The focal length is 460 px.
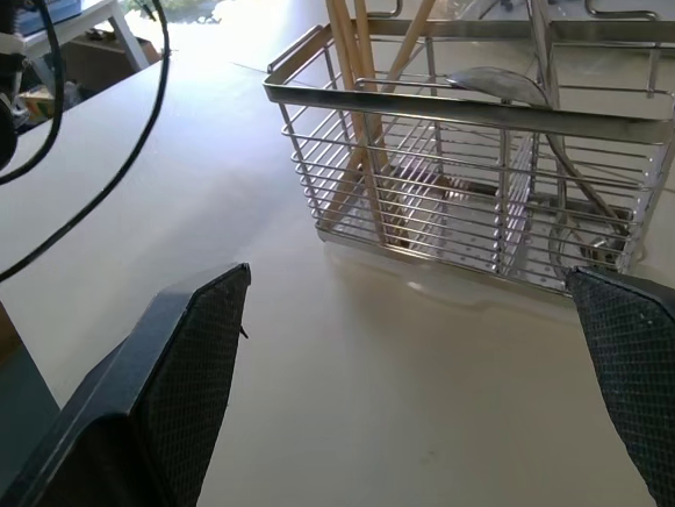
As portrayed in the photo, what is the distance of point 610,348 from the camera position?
0.275 ft

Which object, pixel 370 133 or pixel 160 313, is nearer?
pixel 160 313

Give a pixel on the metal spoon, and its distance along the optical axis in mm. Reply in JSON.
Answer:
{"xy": [502, 80], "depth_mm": 189}

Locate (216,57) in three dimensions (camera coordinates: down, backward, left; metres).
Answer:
(-0.299, -0.692, 0.184)

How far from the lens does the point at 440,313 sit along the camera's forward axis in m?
0.295

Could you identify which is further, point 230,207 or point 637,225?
point 230,207

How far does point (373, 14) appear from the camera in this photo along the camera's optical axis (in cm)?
27.3

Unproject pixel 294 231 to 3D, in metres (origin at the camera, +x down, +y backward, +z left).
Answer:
(-0.018, -0.383, 0.036)

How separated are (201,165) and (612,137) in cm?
40.0

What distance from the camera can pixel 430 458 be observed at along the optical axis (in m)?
0.230

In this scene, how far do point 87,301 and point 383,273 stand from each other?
0.818 feet

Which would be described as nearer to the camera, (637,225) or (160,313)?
(160,313)

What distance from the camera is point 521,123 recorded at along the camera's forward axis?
0.194m

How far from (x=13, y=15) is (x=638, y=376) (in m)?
0.348

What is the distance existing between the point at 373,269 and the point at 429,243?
0.045 m

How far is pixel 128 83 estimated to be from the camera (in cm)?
69.0

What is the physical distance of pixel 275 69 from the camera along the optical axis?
0.270 metres

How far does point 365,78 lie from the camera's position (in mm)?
293
